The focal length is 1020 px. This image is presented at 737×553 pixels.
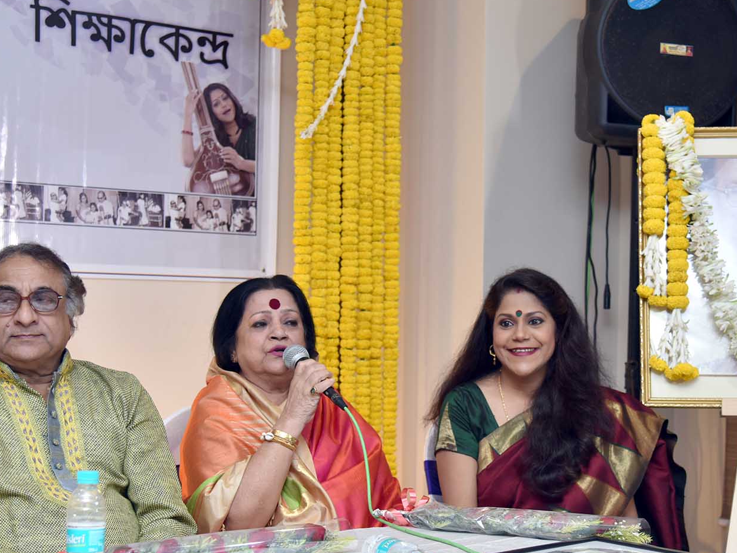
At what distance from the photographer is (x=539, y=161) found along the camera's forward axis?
12.1 ft

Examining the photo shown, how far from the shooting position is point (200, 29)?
3.83 meters

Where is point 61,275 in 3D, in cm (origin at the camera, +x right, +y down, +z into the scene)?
(-70, 0, 238)

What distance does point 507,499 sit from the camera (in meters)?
2.65

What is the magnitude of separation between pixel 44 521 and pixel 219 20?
224 cm

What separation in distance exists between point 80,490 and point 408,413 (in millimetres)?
2480

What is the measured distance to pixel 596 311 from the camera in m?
3.75

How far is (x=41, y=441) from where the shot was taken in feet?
7.34

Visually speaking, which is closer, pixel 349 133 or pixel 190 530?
pixel 190 530

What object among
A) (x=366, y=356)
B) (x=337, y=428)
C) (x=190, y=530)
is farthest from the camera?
(x=366, y=356)

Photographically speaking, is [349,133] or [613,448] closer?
[613,448]

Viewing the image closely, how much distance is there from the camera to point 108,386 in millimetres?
2394

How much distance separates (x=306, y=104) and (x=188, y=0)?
696 millimetres

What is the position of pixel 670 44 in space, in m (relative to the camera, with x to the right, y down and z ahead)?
(0.91, -0.70, 3.05)

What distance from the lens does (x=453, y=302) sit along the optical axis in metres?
3.74

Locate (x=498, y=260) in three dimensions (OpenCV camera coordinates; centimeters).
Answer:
(46, -6, 359)

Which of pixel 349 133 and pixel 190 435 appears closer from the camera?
pixel 190 435

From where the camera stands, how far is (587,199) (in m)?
3.77

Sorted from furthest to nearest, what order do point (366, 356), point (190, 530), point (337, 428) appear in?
point (366, 356), point (337, 428), point (190, 530)

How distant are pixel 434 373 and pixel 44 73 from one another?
1732mm

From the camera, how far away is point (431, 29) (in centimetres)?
397

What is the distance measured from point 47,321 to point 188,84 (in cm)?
171

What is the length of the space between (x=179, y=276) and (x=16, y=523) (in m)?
1.69
